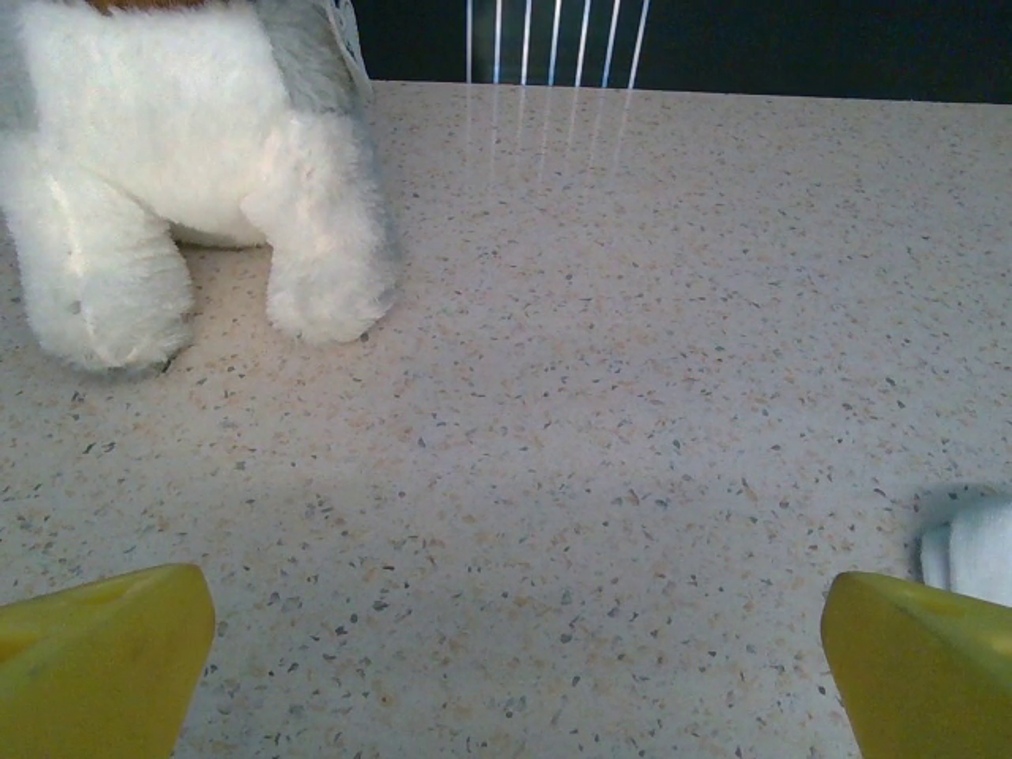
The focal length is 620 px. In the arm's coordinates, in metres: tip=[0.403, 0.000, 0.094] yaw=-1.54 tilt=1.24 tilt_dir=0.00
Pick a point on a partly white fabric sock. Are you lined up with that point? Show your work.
Partly white fabric sock: pixel (965, 552)
Spot straight below the gripper: (491, 747)
Offset right in the picture ≈ 0.151 m
Offset up in the picture ≈ 0.057 m
Picture right, in the arm's axes = (cos(yaw), sin(yaw)) = (cos(-1.54), sin(-1.54)) = (0.031, -1.000)
Picture up, in the arm's axes = (-sin(yaw), cos(yaw)) = (1.000, 0.031)
Move = offset right * picture right + offset up * picture up = 0.151 * (0.031, -1.000) + 0.057 * (1.000, 0.031) = (0.062, -0.149) m
Goal = tip + move = (0.403, 0.000) + (0.062, -0.149) = (0.465, -0.149) m
Distance to move = sqrt(0.062^2 + (-0.149)^2) = 0.161 m
Lined up (within 0.02 m)? 0.161 >= 0.02, so no
